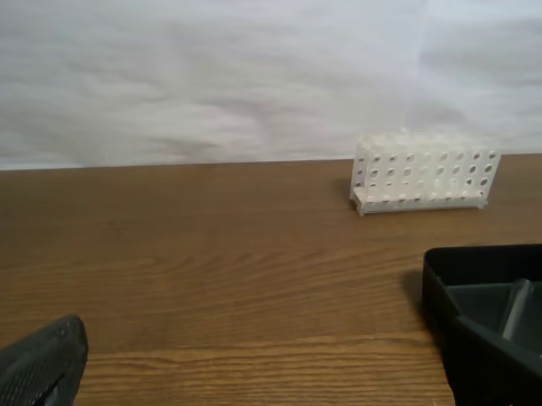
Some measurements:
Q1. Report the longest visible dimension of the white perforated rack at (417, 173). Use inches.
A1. Approx. 7.2 in

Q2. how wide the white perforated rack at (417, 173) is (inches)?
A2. Approx. 3.8 in

